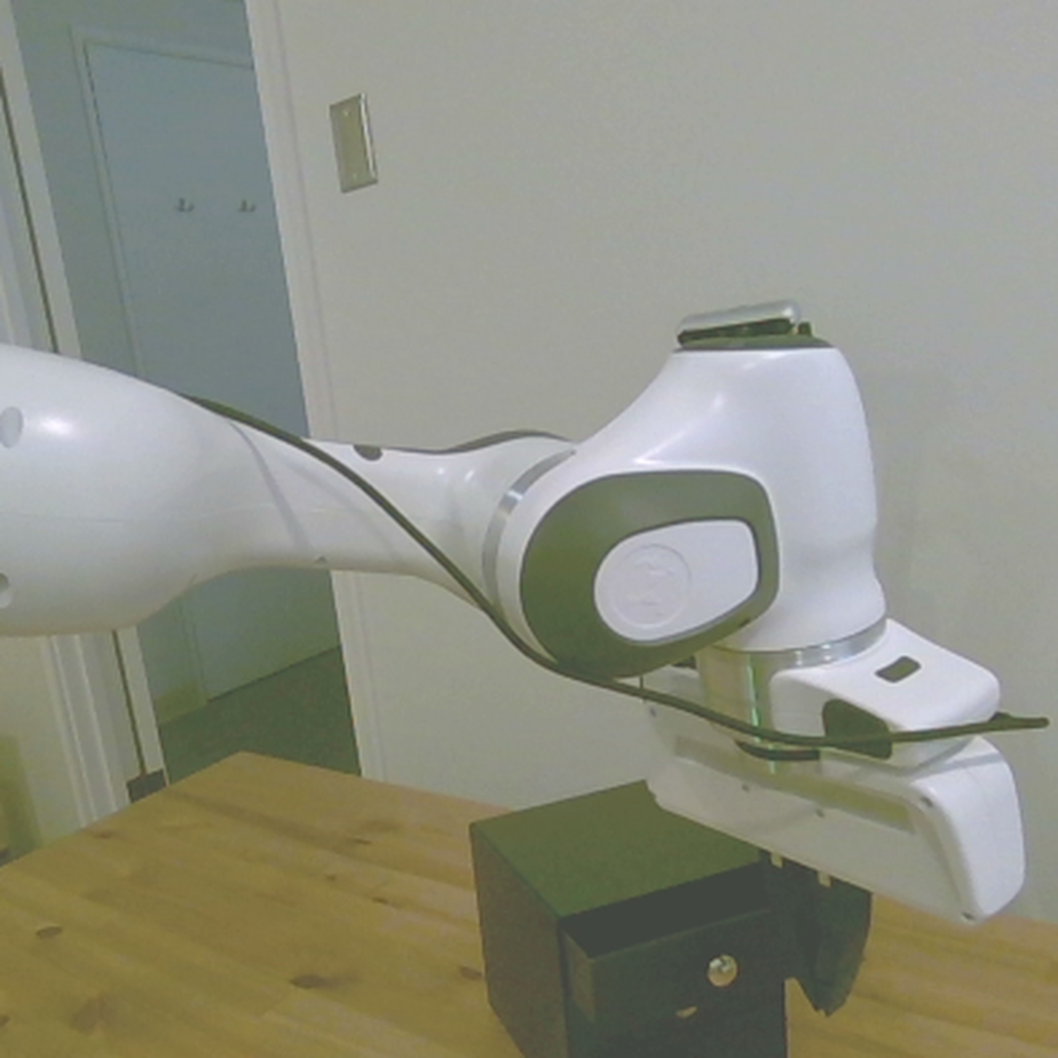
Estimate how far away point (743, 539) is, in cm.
41.8
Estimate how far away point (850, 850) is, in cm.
48.8
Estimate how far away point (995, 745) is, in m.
0.446
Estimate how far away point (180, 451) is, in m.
0.389
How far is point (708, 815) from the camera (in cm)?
56.7
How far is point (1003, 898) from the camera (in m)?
0.441
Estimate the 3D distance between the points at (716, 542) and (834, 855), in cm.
18.2
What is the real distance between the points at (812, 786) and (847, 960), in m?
0.108
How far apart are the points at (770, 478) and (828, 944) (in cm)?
25.1
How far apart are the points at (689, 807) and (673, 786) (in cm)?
1.4
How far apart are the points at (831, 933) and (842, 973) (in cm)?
2.8
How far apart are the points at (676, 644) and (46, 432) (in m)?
0.248
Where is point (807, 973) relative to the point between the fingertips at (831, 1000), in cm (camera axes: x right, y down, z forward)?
-1.6, -1.7, -0.8
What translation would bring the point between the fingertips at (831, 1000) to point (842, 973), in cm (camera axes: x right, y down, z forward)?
-0.4, -2.2, -2.3
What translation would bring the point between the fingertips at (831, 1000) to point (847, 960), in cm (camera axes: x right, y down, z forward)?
-0.2, -2.9, -2.4
